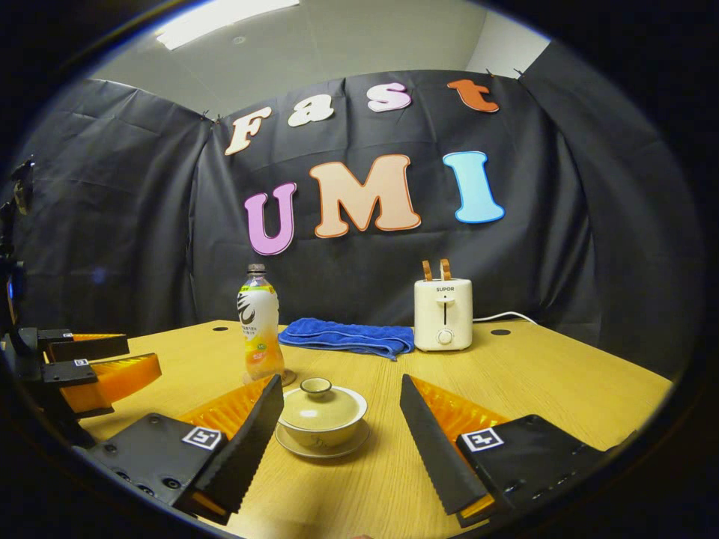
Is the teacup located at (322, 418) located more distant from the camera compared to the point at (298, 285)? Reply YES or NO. NO.
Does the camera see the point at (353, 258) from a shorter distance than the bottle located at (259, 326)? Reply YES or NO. NO.
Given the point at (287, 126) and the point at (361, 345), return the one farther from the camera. The point at (287, 126), by depth.
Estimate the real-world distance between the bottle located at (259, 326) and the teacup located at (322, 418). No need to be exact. They're about 21 centimetres apart.
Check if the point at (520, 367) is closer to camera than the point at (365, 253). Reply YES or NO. YES.
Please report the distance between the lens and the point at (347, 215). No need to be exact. It's roughly 86 centimetres from the lens.
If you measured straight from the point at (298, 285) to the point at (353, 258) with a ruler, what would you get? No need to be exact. Best guess: 25 centimetres.
